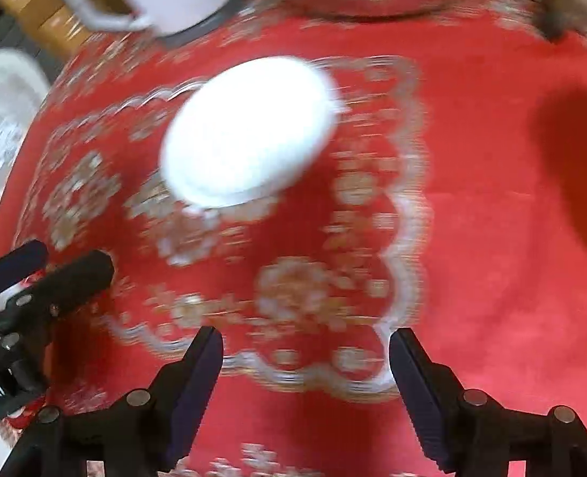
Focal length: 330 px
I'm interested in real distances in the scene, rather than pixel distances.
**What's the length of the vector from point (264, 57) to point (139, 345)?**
~30.1 centimeters

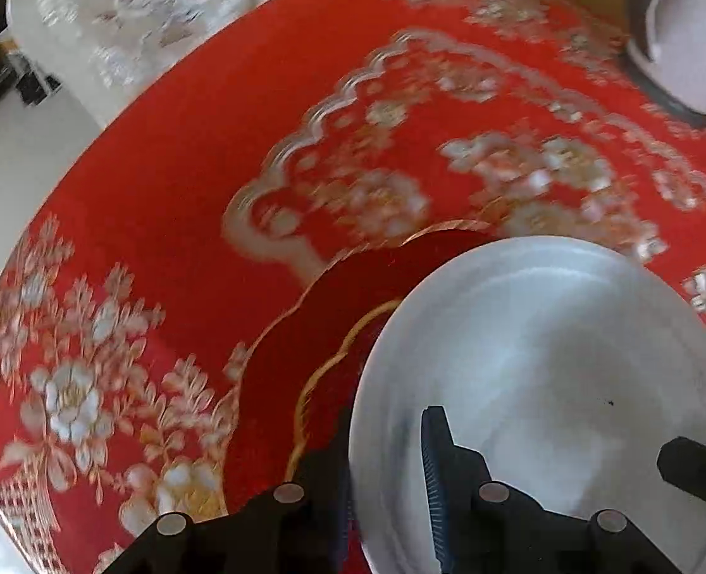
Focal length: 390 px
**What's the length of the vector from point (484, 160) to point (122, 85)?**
~63.8 centimeters

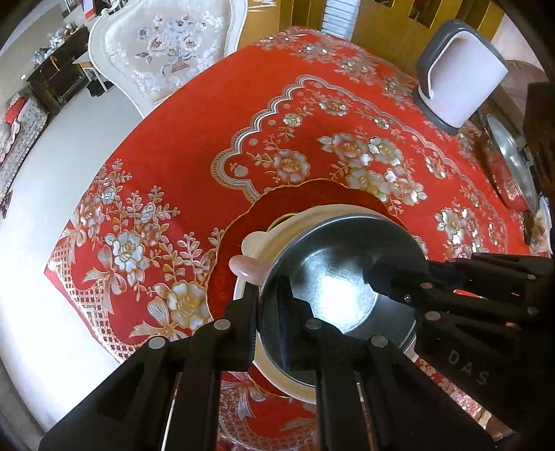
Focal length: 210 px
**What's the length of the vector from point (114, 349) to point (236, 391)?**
~15.6 centimeters

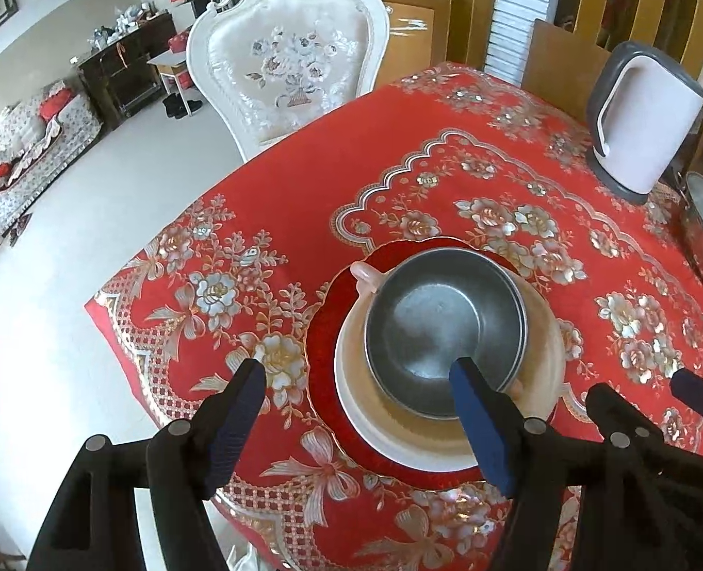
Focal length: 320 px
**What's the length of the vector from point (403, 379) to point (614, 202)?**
~44.2 centimeters

